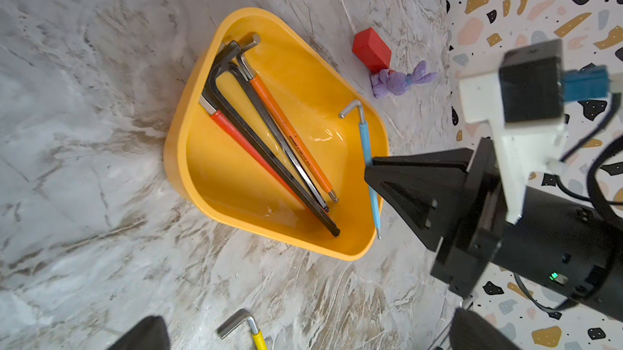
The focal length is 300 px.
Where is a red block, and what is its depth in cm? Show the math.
Location: (372, 51)
Endpoints: (357, 33), (386, 68)
Size in the image = √((386 − 357)² + (68 − 33)²) = 45 px
Physical size ≈ 6.4 cm
Distance = focal length × physical size / size in the image = 300 × 6.4 / 45 = 42.7 cm
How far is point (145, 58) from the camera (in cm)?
23.6
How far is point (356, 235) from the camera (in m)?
0.34
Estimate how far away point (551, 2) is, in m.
0.59
